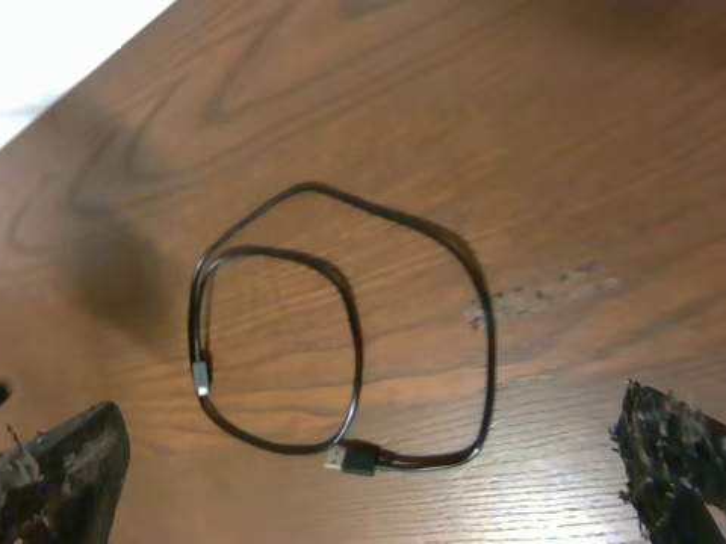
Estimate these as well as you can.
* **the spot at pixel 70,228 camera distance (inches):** 18.5
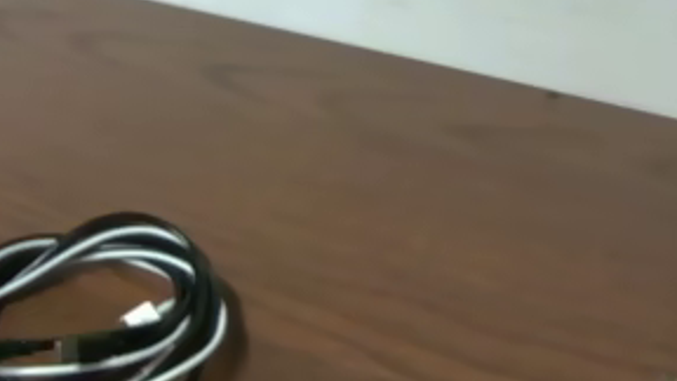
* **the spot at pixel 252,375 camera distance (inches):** 13.2
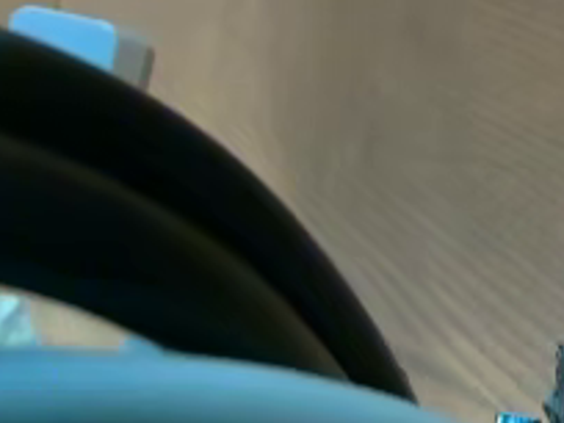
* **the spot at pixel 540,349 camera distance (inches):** 12.4
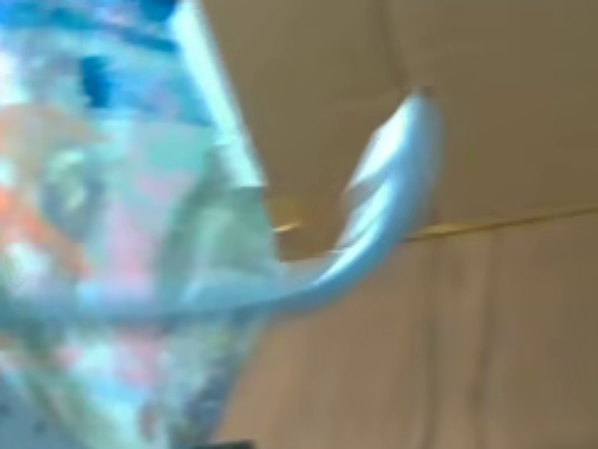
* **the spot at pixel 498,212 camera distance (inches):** 36.5
